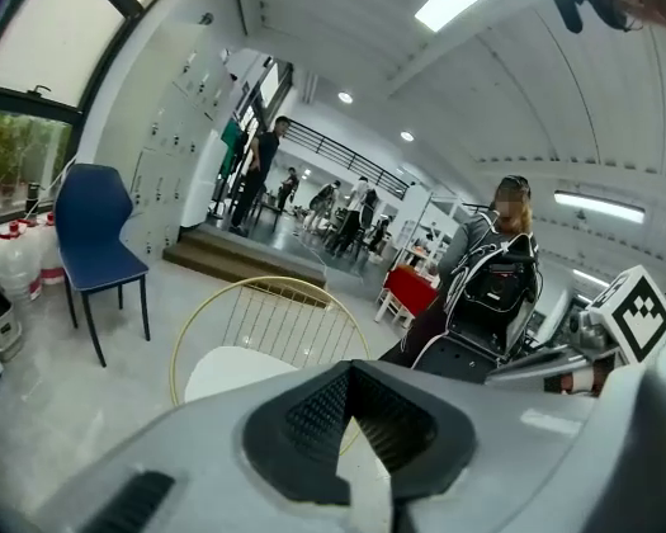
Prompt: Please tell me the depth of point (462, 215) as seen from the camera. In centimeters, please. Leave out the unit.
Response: 232.2

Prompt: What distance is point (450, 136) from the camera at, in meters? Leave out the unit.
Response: 2.234

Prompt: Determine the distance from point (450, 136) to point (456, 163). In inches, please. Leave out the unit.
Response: 23.1

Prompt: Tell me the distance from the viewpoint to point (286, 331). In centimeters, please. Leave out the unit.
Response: 147.1

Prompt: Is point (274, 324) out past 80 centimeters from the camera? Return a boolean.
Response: True

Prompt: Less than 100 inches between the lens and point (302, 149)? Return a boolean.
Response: False

